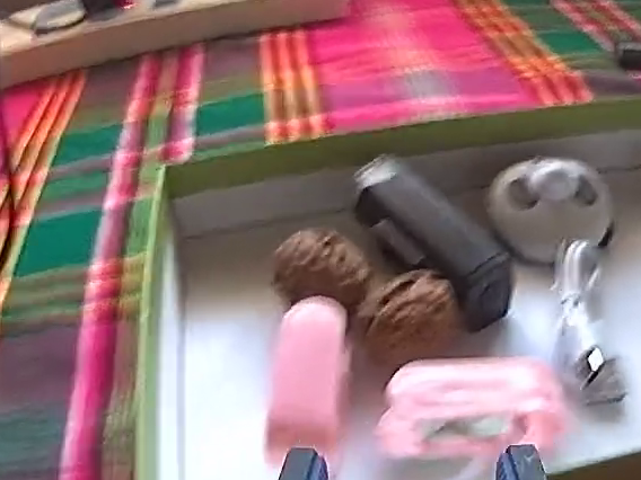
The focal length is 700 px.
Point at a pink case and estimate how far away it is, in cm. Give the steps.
Position in the image: (310, 371)
Edge pixels: (270, 380), (348, 387)
Size in pixels = √((348 − 270)² + (387 − 380)²) = 78 px
Actual size ≈ 2.1 cm
Distance = focal length × actual size / size in pixels = 700 × 2.1 / 78 = 18.8 cm
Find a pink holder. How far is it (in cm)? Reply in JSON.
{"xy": [477, 410], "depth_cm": 17.1}
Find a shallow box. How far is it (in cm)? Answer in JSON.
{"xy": [229, 416], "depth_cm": 19.9}
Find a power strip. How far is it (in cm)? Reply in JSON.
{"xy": [173, 10], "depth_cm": 37.8}
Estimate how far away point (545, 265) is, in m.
0.24
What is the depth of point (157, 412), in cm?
17.5
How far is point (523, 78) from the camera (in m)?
0.34
